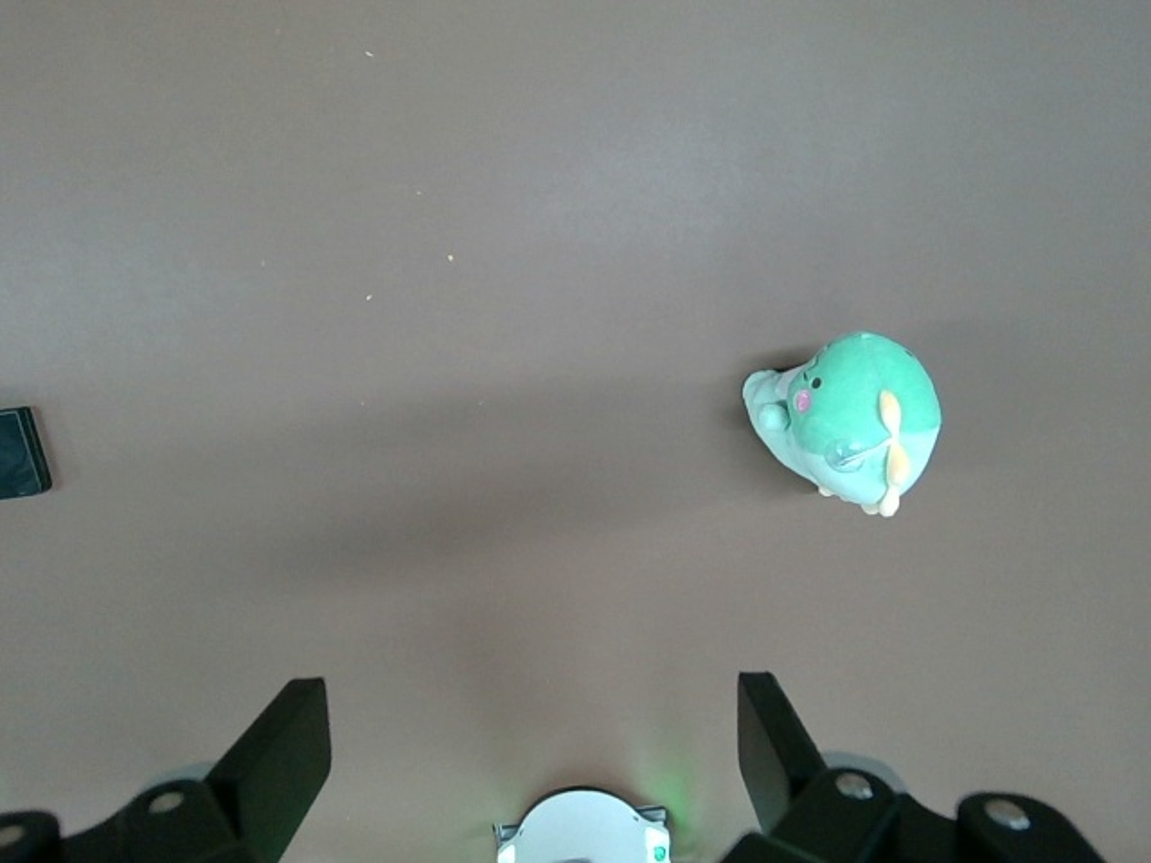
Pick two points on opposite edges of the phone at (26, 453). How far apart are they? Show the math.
Physical span ~ 8.6 cm
Edge pixels: (26, 407), (26, 497)
Span in pixels = 497 - 407 = 90 px
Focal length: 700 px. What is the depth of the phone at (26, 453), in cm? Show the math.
Depth = focal length * physical span / span in pixels = 700 * 8.6 / 90 = 66.9 cm
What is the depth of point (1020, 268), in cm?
61.2
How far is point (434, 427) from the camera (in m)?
0.65
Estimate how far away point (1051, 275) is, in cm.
61.4
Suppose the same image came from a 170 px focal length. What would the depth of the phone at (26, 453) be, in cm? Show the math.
Depth = focal length * physical span / span in pixels = 170 * 8.6 / 90 = 16.2 cm
